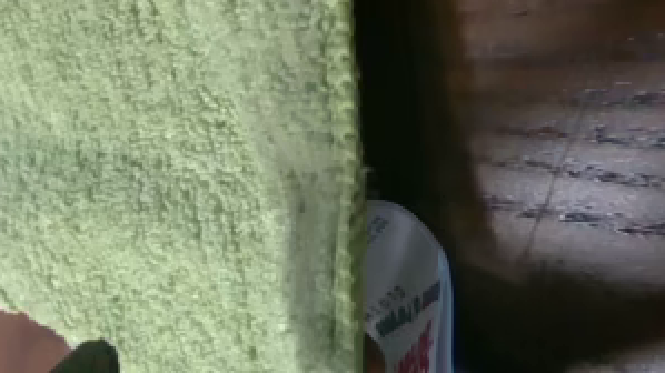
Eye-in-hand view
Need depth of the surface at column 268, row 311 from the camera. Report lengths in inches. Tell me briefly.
Estimated at 4.4 in.
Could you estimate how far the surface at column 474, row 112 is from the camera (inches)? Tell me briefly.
About 3.2 in from the camera.
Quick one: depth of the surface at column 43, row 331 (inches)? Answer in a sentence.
Its depth is about 7.9 in.
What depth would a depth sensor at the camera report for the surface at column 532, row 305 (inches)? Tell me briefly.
Estimated at 3.4 in.
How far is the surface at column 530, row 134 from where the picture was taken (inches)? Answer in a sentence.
Its depth is about 3.1 in.
